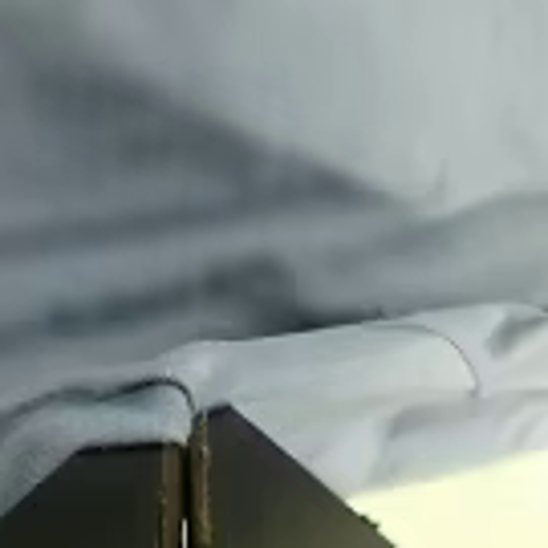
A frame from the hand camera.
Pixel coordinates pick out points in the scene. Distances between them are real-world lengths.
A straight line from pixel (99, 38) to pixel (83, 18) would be 7 mm long.
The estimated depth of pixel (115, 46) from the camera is 244 mm.
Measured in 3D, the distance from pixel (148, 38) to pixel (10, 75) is 39 mm.
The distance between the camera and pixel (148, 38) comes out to 249 mm.
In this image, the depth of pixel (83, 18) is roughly 237 mm.
